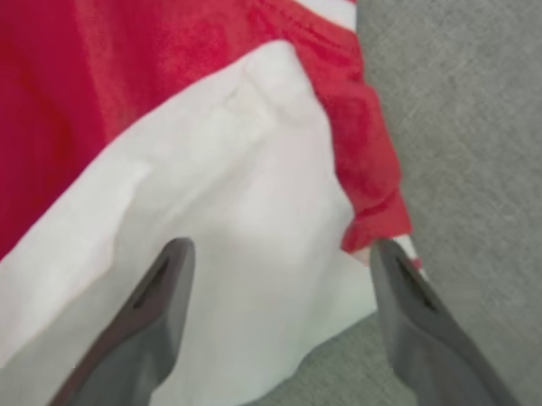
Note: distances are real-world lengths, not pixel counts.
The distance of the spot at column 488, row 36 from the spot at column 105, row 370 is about 15.1 centimeters.
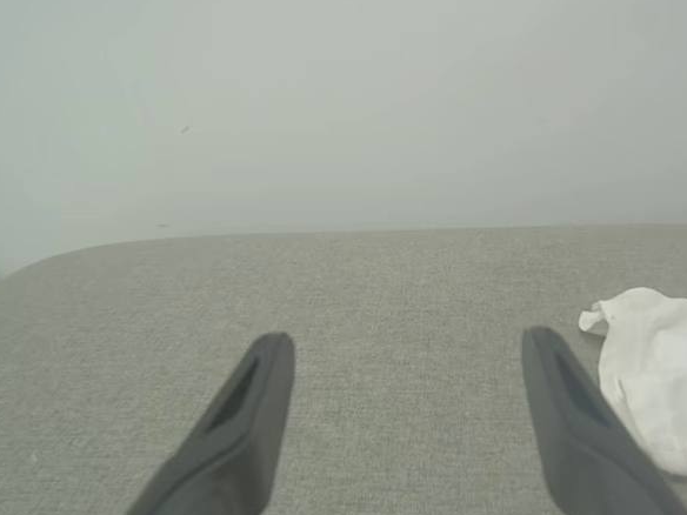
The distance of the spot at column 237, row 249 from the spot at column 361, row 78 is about 23.7 centimeters.
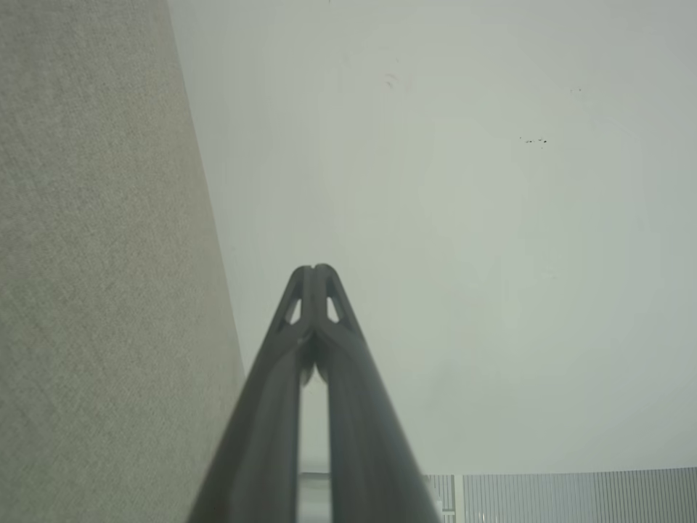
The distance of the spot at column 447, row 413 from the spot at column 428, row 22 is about 78.6 centimeters.
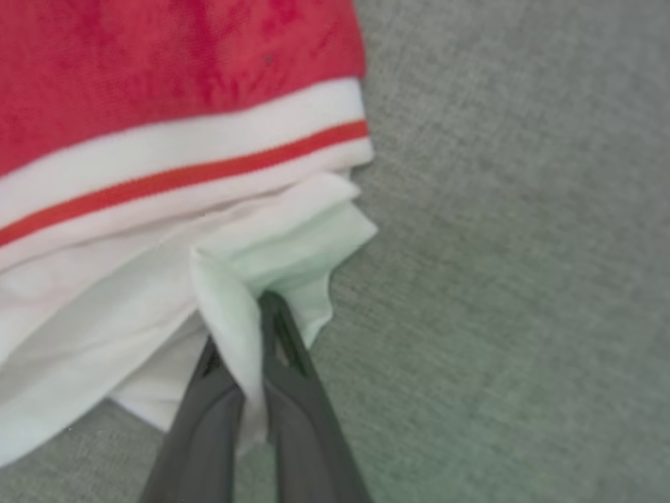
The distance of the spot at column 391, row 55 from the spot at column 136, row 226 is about 6.4 centimeters.
